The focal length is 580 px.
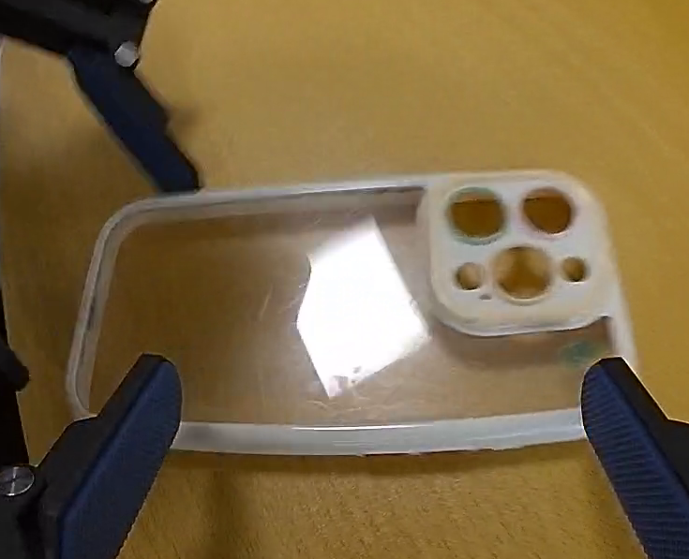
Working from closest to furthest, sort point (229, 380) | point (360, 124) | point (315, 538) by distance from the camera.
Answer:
point (315, 538), point (229, 380), point (360, 124)

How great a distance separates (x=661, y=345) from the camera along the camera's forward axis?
137 mm

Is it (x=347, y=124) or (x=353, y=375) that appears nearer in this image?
(x=353, y=375)

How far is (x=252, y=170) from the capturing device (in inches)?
7.33

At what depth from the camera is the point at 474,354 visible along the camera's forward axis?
0.483ft

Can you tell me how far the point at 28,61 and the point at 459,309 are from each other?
0.799 ft

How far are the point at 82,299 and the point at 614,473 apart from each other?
0.157 meters

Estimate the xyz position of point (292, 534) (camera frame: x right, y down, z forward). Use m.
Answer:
(-0.014, 0.063, 0.133)

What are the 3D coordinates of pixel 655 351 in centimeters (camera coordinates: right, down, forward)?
(8.1, 2.1, 13.6)

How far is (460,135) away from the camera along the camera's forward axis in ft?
0.587

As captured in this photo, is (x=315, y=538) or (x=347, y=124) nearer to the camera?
(x=315, y=538)

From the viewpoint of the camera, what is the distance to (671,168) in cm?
15.9

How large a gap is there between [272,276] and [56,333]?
75mm

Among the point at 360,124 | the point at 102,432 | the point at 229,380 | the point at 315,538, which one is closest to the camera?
the point at 102,432

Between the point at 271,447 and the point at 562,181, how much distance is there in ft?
0.355

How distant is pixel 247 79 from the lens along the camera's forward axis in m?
0.209

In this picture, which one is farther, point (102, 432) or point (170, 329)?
point (170, 329)

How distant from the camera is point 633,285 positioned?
14.6 centimetres

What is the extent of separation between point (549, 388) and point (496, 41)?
0.130 metres

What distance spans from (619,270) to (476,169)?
0.054 m

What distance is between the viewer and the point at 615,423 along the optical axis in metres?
0.096

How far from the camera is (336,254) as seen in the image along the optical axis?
6.57 inches

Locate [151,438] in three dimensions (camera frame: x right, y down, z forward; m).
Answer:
(-0.036, 0.031, 0.102)
